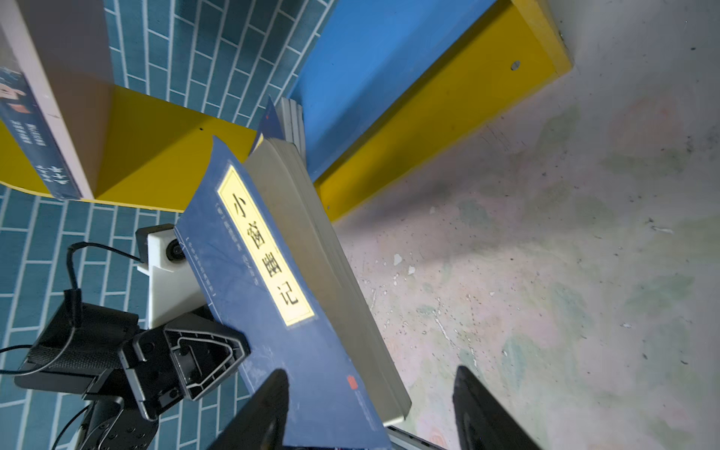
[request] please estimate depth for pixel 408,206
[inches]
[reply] It's about 16.5 inches away.
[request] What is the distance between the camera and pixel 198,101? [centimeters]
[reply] Its depth is about 71.2 centimeters.
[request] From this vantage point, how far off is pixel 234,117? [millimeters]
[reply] 783 millimeters from the camera.
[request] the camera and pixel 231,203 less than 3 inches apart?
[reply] No.
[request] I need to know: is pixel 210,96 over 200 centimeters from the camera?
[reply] No.
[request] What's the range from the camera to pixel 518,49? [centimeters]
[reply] 29.1 centimeters or so.
